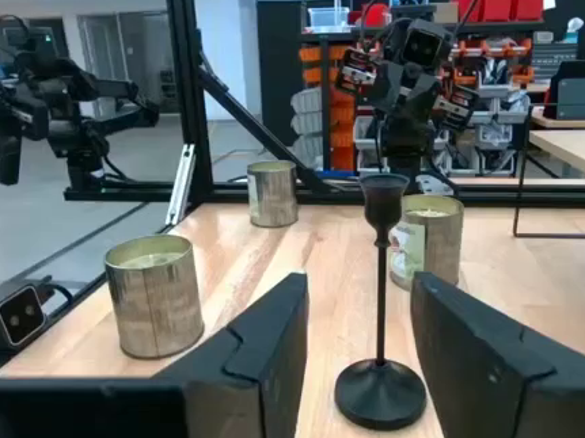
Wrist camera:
Operator: Judging from the image, how far is the spot at (407, 327) from the spot at (304, 126)?
(A) 2.62 m (B) 1.27 m
Robot: A
Operator: Tell me which of the spot at (356, 228) and the spot at (357, 140) is more distant from the lens.
(A) the spot at (357, 140) (B) the spot at (356, 228)
Robot: A
Operator: Is it more than 2 m from the camera to the spot at (274, 37)?
(A) No (B) Yes
Robot: B
